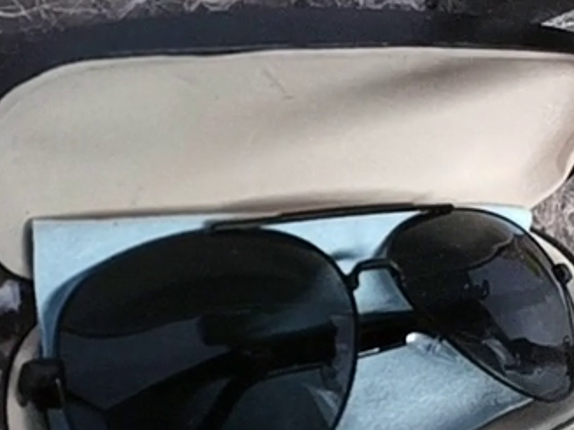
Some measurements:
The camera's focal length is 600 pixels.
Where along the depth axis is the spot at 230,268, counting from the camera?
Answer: approx. 11.4 centimetres
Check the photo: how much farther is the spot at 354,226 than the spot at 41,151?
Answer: approx. 3.7 centimetres
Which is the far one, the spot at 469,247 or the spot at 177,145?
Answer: the spot at 469,247
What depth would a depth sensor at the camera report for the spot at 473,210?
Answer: approx. 14.9 centimetres
